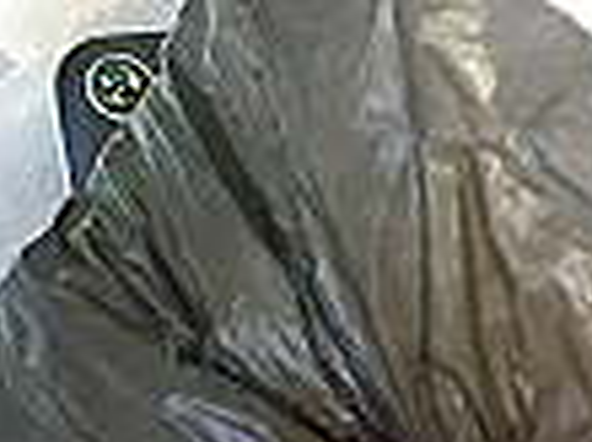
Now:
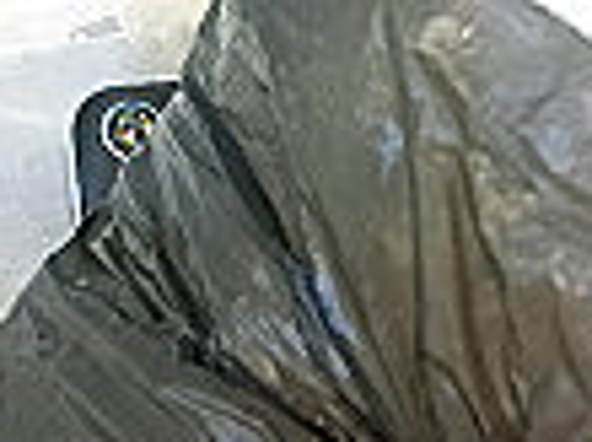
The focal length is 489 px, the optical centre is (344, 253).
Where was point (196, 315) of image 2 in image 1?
moved
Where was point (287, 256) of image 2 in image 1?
moved
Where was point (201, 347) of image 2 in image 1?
moved
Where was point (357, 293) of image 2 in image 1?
moved
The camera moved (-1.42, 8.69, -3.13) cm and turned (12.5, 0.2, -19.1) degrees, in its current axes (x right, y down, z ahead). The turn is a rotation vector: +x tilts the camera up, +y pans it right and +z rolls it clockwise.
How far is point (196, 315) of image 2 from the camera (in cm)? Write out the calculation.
Match in image 1: it moved, so can't triangulate
Estimated depth ≈ 14.5 cm
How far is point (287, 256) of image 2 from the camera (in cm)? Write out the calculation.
Match in image 1: it moved, so can't triangulate
Estimated depth ≈ 13.6 cm
